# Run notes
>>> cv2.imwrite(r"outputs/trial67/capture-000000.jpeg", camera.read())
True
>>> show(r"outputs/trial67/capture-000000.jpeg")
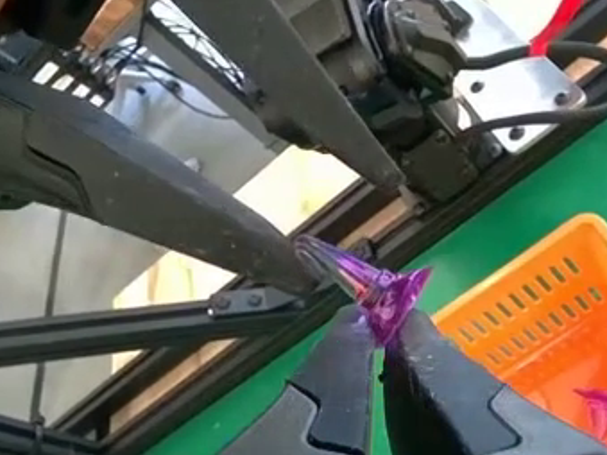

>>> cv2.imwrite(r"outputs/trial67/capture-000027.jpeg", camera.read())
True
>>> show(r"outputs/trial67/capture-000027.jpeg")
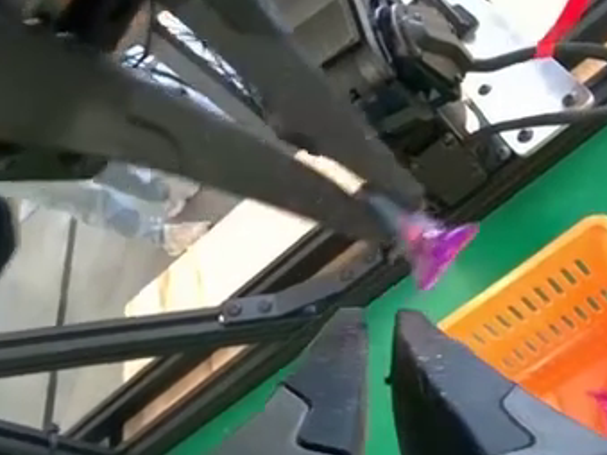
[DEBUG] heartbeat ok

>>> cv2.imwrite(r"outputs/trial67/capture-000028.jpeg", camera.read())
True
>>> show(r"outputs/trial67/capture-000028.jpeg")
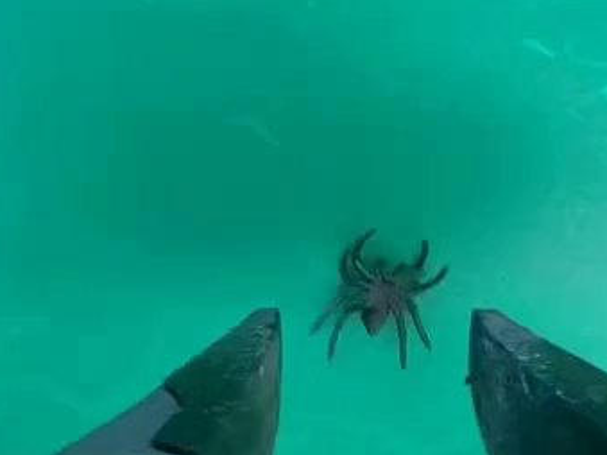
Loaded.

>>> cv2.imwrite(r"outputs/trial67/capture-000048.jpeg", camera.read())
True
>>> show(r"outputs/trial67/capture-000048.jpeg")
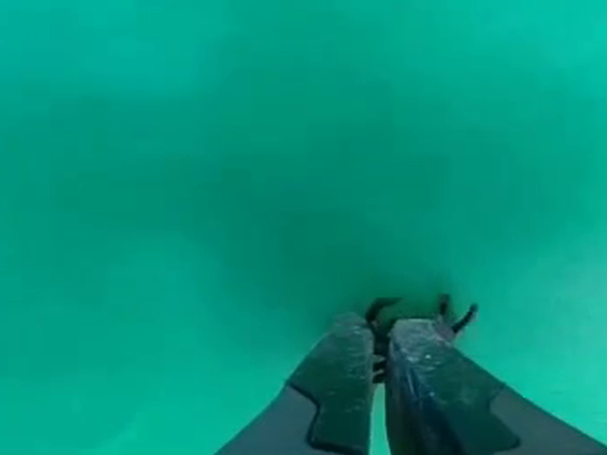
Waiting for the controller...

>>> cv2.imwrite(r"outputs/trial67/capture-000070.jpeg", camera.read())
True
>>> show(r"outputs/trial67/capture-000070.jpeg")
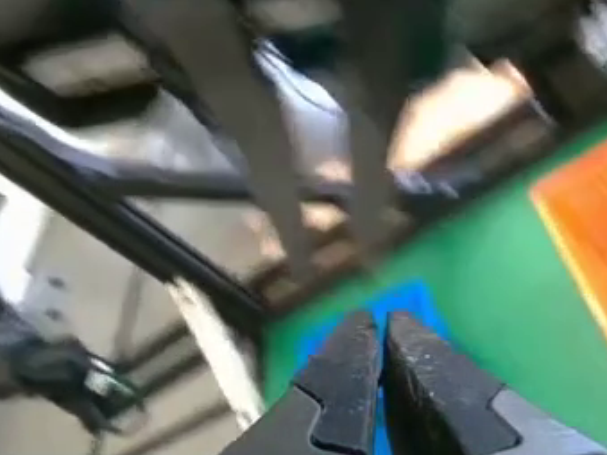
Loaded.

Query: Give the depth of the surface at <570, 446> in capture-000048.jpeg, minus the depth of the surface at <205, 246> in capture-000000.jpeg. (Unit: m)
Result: -0.038 m
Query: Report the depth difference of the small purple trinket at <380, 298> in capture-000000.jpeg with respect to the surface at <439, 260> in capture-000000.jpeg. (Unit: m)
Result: roughly -0.246 m
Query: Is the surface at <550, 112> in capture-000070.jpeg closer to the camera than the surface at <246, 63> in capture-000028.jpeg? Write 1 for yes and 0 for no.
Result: 0
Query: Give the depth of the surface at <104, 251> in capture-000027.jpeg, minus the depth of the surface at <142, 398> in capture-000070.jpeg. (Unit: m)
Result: 2.168 m
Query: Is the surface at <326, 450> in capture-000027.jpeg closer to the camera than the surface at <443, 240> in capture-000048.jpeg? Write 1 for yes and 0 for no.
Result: 1
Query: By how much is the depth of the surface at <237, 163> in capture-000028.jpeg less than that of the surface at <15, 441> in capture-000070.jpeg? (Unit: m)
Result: 2.766 m
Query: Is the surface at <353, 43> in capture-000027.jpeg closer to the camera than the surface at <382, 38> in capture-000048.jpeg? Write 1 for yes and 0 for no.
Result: 0
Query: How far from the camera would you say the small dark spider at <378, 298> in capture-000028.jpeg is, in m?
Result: roughly 0.138 m
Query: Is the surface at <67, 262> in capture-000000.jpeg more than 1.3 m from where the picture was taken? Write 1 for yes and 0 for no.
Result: 1
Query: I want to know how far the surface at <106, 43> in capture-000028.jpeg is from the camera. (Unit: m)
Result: roughly 0.118 m
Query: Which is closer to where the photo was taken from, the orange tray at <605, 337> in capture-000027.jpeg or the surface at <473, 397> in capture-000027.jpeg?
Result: the surface at <473, 397> in capture-000027.jpeg
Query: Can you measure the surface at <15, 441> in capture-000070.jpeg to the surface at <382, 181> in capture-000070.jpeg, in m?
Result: roughly 3.272 m
